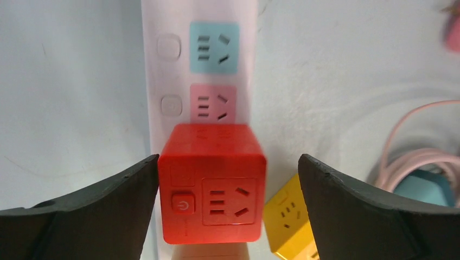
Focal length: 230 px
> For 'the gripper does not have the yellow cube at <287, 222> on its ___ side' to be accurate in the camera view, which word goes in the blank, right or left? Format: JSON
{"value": "left"}
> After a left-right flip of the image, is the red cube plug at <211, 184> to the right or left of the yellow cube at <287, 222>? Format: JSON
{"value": "right"}
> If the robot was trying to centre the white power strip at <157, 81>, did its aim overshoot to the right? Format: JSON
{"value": "yes"}
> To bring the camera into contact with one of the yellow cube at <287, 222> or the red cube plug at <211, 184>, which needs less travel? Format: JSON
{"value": "the red cube plug"}
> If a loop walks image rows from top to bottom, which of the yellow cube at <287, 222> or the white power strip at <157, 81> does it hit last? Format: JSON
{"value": "the yellow cube"}
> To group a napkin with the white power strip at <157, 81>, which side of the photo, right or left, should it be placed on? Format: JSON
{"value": "left"}
